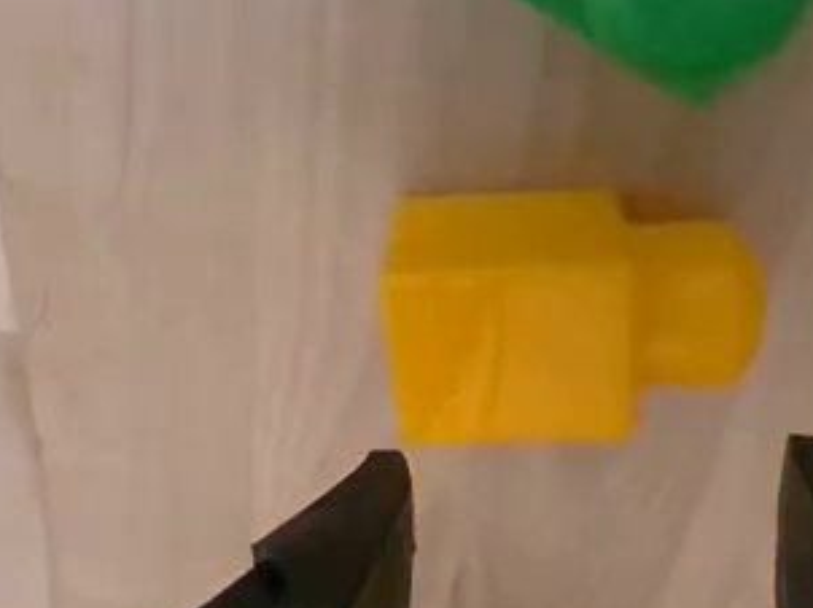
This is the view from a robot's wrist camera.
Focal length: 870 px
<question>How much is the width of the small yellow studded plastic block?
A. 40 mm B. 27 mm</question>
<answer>A</answer>
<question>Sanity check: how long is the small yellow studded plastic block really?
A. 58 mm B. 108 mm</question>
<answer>A</answer>
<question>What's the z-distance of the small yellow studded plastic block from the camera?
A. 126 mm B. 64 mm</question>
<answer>A</answer>
